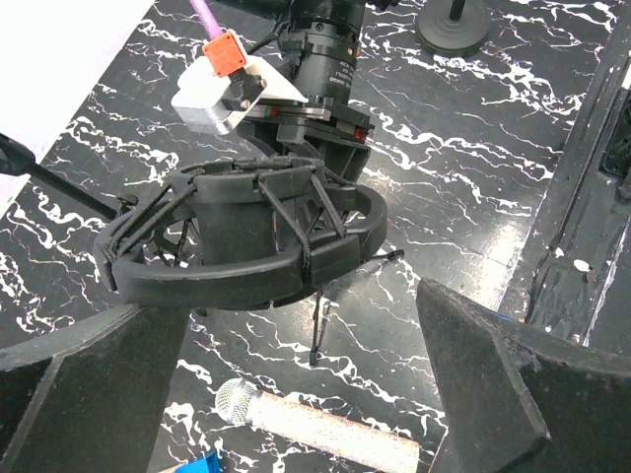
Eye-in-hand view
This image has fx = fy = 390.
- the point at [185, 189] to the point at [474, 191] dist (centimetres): 47.8
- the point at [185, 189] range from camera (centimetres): 11.1
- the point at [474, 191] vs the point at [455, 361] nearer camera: point at [455, 361]
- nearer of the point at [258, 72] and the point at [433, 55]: point at [258, 72]
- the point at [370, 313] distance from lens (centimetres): 48.7
